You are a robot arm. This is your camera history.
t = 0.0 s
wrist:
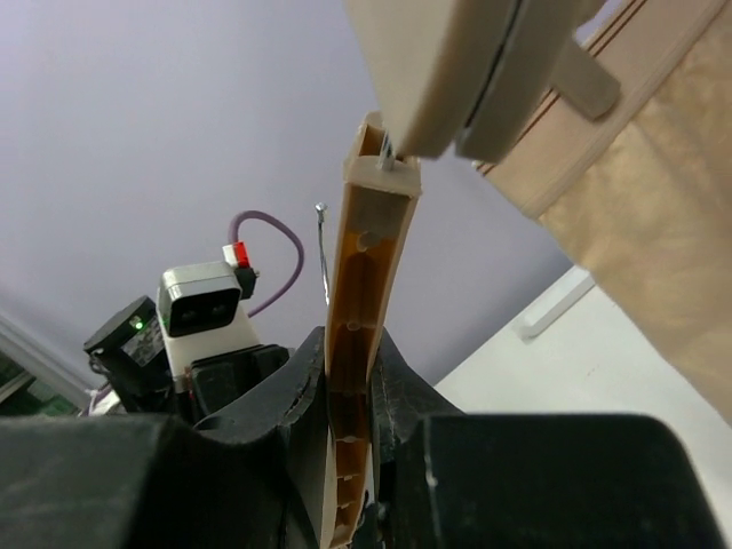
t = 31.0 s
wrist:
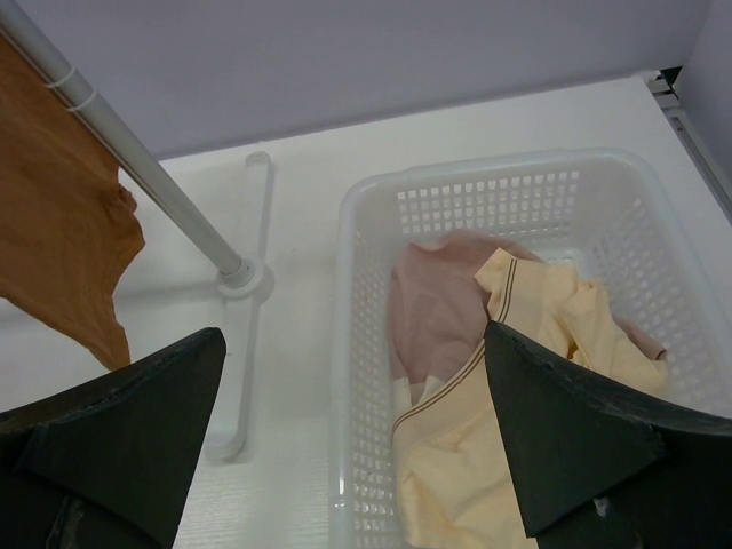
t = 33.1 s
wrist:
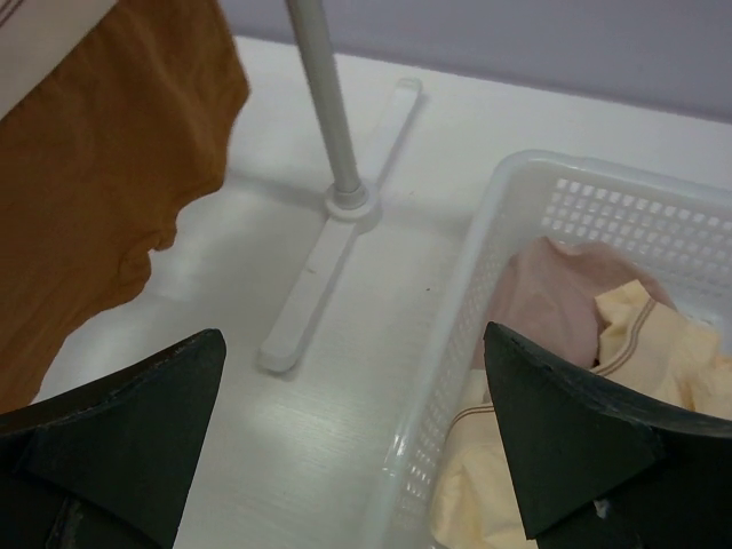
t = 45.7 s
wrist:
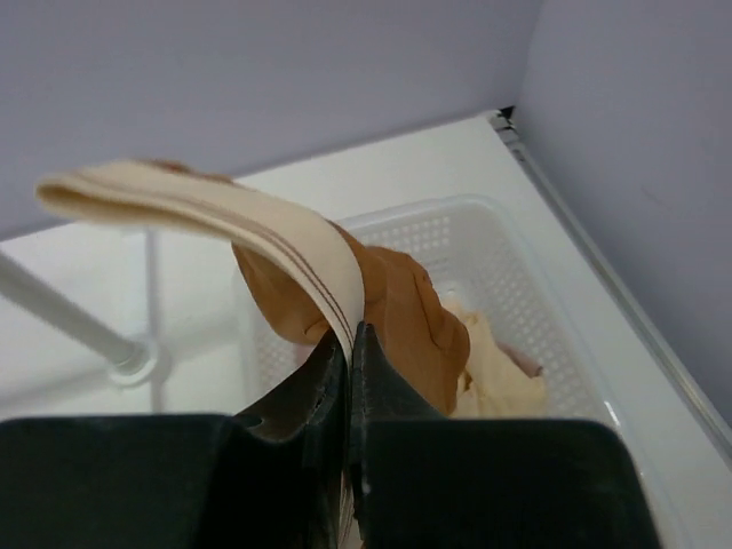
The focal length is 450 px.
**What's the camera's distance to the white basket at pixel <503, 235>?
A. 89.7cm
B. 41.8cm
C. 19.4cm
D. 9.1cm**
B

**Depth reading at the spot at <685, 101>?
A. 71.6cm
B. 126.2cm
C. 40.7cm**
C

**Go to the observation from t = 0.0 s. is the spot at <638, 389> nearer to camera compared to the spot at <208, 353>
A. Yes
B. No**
B

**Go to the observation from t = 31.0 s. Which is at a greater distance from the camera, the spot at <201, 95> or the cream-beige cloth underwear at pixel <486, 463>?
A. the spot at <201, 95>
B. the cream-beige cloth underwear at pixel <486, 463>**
A

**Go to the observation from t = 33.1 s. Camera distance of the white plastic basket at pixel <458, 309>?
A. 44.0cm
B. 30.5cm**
B

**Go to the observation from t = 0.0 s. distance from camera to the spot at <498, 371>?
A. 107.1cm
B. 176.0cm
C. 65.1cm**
C

